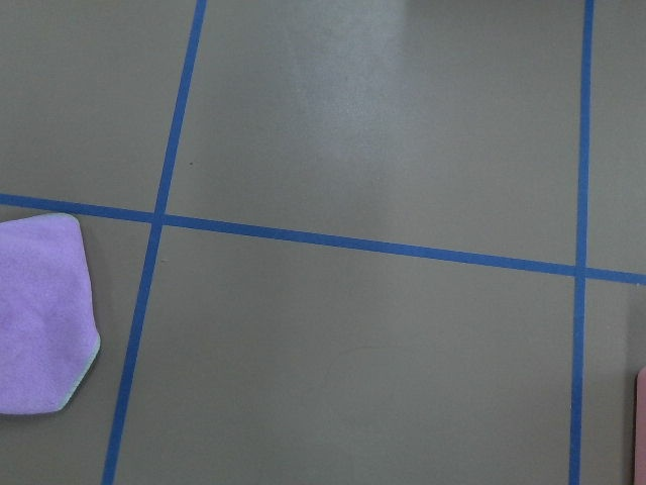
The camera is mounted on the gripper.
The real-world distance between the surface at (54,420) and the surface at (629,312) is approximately 52.9 centimeters.
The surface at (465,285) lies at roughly 43.7 centimeters from the camera.
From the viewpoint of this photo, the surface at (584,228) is 45.1 centimeters away.
